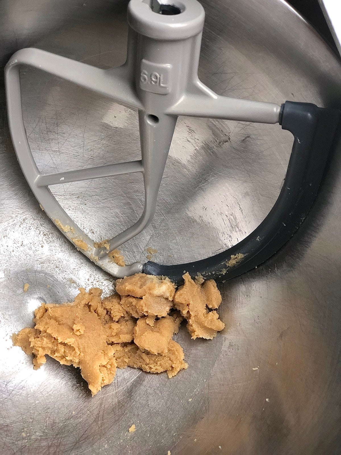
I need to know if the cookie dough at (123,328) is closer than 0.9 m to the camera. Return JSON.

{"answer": true}

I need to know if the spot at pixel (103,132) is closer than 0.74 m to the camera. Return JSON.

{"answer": true}

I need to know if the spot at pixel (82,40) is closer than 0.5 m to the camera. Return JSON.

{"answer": true}

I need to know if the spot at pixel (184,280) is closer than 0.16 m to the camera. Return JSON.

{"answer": false}

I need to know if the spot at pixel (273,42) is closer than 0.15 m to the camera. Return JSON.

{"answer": false}

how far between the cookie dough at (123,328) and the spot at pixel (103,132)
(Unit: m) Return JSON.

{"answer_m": 0.119}

